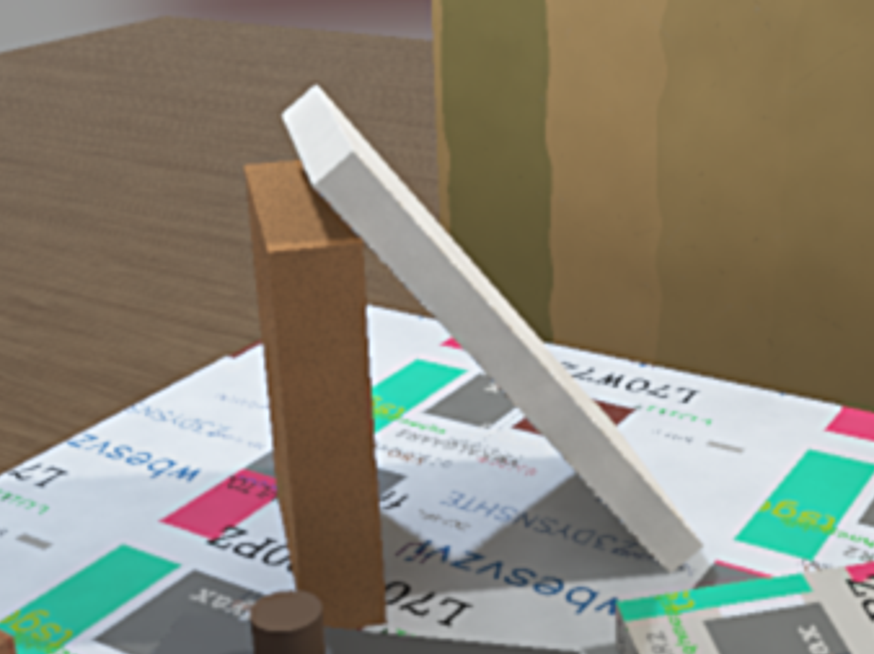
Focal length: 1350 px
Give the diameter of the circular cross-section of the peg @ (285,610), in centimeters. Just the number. 2.7
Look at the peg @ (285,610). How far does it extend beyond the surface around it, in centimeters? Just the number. 2.6
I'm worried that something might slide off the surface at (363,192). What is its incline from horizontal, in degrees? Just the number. 90
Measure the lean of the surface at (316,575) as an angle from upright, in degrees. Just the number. 0
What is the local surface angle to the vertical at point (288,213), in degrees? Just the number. 90
